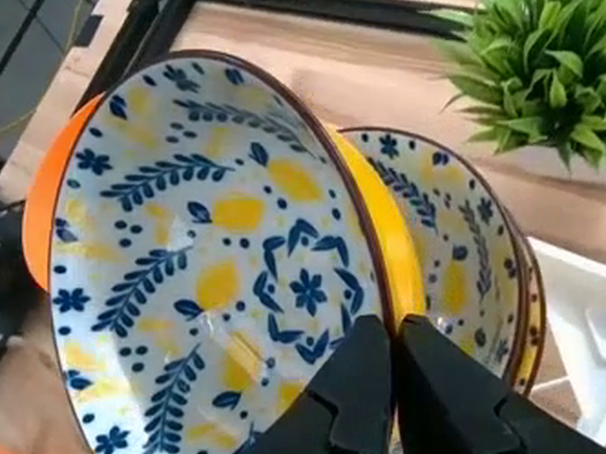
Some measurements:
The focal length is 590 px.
1. Under 30 cm from the camera, the floral bowl near (199, 265)?
yes
